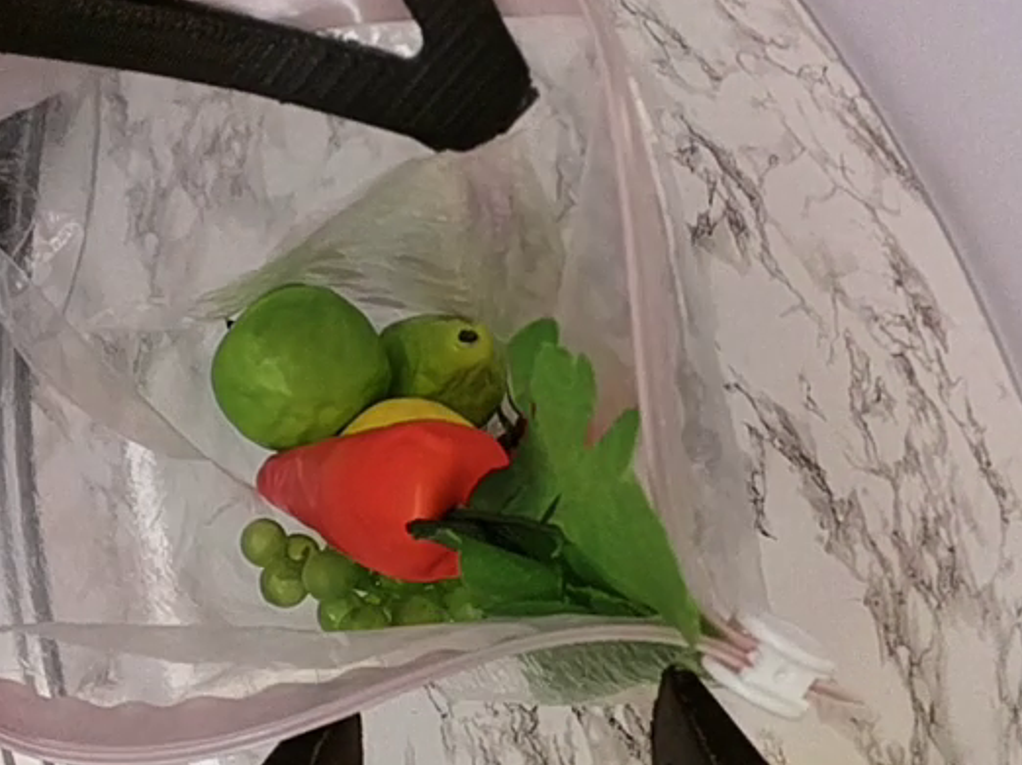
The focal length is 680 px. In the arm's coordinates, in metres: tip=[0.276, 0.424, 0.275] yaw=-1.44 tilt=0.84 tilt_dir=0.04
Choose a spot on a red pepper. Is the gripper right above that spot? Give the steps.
Red pepper: at (359, 488)
Where the gripper would land: (447, 654)
Gap right in the image ≈ -0.029 m
Gap up in the image ≈ 0.049 m
Image right, in the arm's axes = (cos(yaw), sin(yaw)) = (cos(-1.44), sin(-1.44)) = (0.130, -0.991)
Image up, in the arm's axes = (-sin(yaw), cos(yaw)) = (0.991, 0.130)
Move = gap right * image right + gap up * image up = -0.029 * (0.130, -0.991) + 0.049 * (0.991, 0.130) = (0.045, 0.035) m
Goal = tip + move = (0.276, 0.424) + (0.045, 0.035) = (0.321, 0.459) m
Distance to move = sqrt(0.045^2 + 0.035^2) = 0.057 m
Lined up (within 0.02 m)? 0.057 >= 0.02, so no
